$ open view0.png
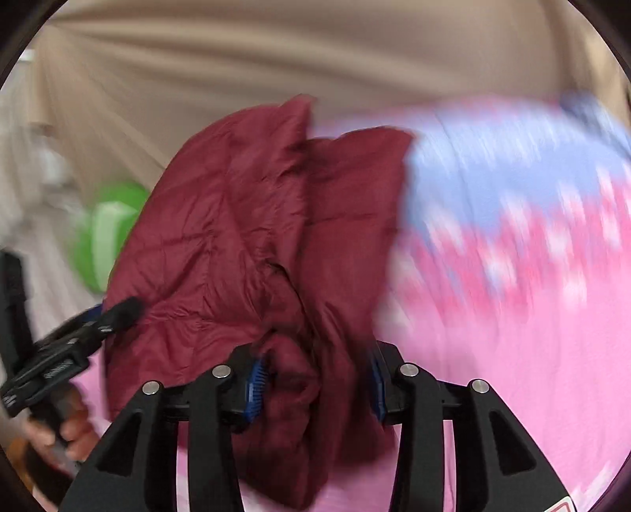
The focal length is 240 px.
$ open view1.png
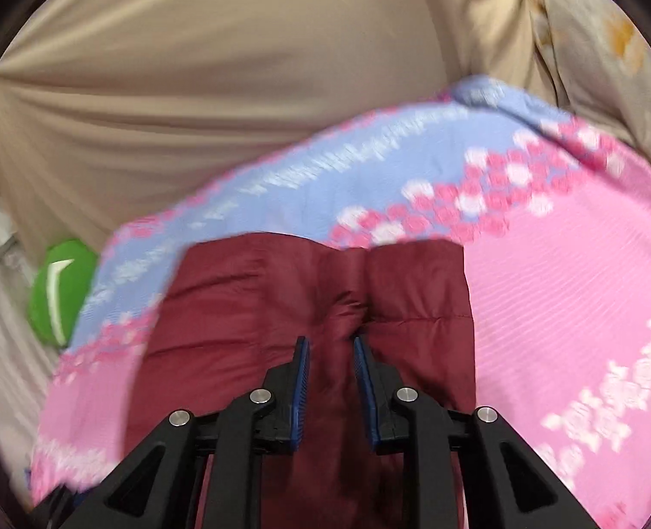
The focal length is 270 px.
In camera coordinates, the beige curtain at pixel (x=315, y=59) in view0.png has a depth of thirty centimetres.
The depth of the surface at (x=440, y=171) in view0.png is twenty-five centimetres.
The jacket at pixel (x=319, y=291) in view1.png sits seventeen centimetres from the camera.
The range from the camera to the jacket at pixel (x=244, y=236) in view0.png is fourteen centimetres.
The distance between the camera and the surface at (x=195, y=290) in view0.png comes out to fourteen centimetres.
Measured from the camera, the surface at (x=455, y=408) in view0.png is six centimetres away.
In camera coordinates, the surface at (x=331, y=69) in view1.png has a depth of forty centimetres.
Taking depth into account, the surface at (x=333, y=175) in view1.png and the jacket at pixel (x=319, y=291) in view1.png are twenty-seven centimetres apart.
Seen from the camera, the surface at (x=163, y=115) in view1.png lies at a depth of forty centimetres.
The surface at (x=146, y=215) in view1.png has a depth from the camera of fifty-nine centimetres.
